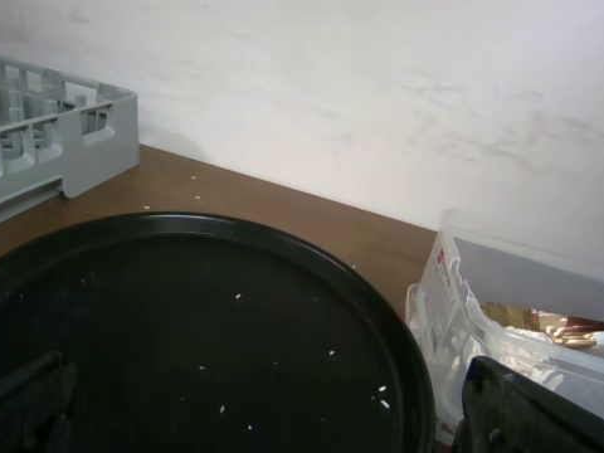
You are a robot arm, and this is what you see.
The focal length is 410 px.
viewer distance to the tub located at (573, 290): 16.5 in.
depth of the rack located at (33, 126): 15.3 in.
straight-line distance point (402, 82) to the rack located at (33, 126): 17.5 in.
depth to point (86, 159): 18.8 in.
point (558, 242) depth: 23.4 in.
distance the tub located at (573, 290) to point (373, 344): 8.3 in.
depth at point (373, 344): 14.5 in.
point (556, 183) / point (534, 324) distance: 9.4 in.
